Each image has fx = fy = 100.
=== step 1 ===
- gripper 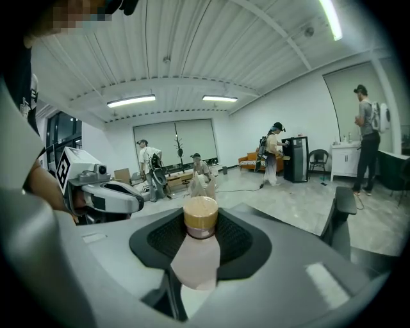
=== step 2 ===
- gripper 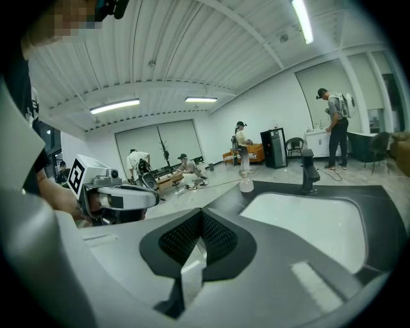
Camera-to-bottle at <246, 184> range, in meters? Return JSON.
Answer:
{"value_m": 0.5}
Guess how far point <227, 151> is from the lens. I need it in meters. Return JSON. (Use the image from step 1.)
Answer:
{"value_m": 4.7}
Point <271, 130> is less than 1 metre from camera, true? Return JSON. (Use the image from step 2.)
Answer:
{"value": false}
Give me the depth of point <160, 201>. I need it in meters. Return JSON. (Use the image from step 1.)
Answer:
{"value_m": 2.2}
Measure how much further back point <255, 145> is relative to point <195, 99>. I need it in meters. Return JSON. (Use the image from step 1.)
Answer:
{"value_m": 0.7}
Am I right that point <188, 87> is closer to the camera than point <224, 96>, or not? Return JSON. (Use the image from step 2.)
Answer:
{"value": true}
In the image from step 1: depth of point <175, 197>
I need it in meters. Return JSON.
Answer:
{"value_m": 2.4}
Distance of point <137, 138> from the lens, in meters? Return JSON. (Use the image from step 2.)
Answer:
{"value_m": 3.3}
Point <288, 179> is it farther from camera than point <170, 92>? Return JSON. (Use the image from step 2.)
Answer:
{"value": false}
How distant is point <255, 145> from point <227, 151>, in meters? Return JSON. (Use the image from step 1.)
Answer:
{"value_m": 1.4}
